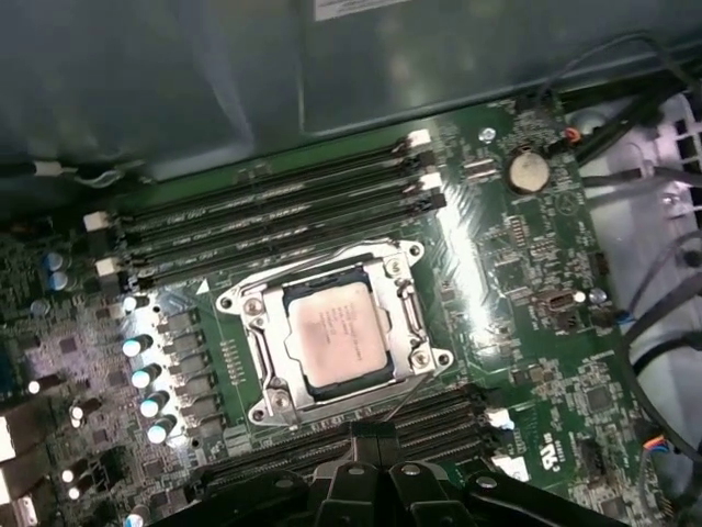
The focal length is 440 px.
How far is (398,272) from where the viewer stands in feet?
0.685

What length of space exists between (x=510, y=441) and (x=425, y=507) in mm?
130

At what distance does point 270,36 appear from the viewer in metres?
0.111

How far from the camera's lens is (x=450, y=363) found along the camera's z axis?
0.216m

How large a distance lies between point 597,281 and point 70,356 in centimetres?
26.2

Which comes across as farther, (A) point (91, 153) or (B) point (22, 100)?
(A) point (91, 153)

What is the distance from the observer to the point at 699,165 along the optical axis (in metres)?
0.228

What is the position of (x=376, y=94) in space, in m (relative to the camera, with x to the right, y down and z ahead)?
(0.011, -0.070, 0.176)

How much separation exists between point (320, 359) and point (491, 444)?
9.0cm

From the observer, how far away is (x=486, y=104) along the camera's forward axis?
22.0 centimetres

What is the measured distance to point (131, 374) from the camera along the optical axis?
20.2 cm

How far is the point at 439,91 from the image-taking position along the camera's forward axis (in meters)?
0.192

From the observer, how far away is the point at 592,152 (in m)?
0.235

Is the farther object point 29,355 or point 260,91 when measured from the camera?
point 29,355

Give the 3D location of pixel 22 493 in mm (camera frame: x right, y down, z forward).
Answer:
(-136, 94, 180)

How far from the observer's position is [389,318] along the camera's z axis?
20.7cm

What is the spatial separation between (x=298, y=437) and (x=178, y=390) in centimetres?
6.1

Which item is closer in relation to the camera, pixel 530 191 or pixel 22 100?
pixel 22 100

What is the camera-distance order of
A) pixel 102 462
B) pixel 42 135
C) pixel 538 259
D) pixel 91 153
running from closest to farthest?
pixel 42 135 < pixel 91 153 < pixel 102 462 < pixel 538 259

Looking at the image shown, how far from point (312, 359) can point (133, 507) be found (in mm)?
108

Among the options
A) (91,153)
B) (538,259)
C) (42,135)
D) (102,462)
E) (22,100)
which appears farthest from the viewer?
(538,259)

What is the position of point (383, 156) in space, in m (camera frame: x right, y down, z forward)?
(0.017, -0.054, 0.209)

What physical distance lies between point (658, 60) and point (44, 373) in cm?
34.3
